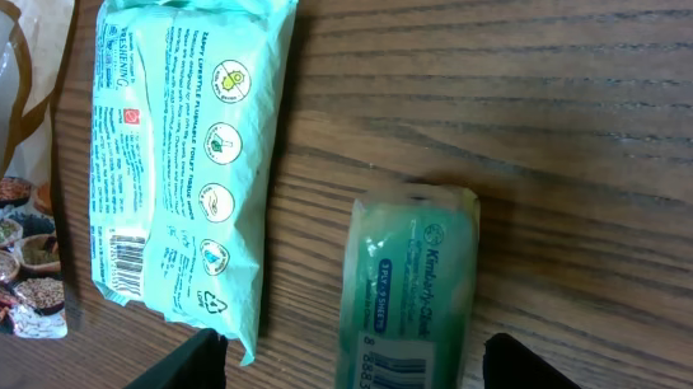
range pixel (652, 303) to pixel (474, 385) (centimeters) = 6
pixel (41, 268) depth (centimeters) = 20
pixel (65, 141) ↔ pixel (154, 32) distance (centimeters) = 10
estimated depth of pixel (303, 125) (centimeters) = 15
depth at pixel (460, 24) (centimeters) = 12
